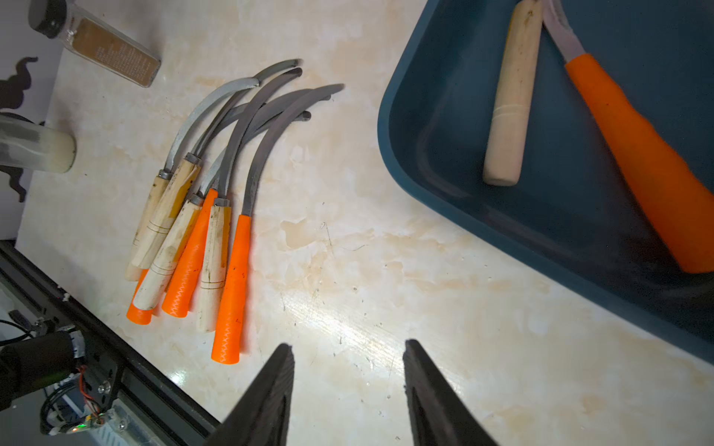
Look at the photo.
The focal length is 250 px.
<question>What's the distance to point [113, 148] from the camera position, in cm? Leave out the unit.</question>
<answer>37.6</answer>
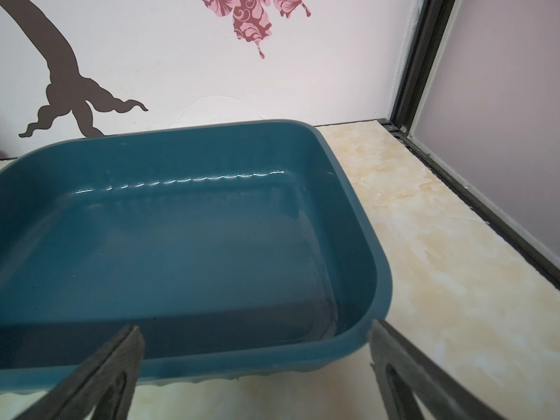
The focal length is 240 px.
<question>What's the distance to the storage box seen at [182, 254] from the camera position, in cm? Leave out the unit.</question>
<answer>23.3</answer>
